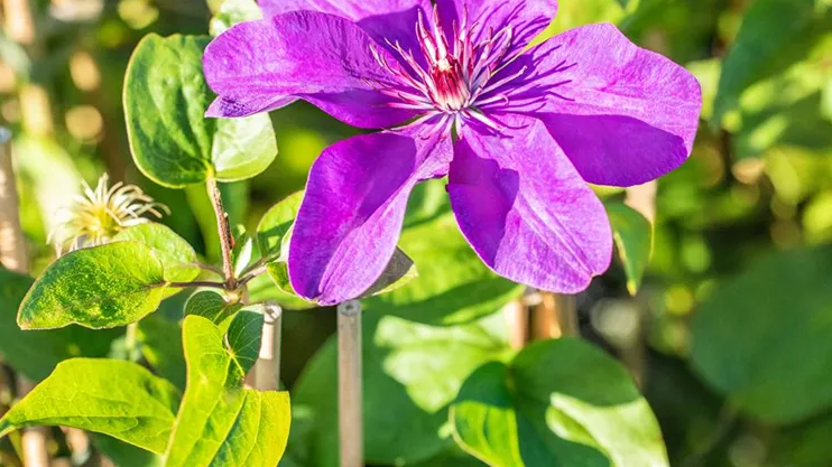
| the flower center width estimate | 0.035m |
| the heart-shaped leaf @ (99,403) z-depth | 0.432m |
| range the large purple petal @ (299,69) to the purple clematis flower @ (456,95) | 0.047m |
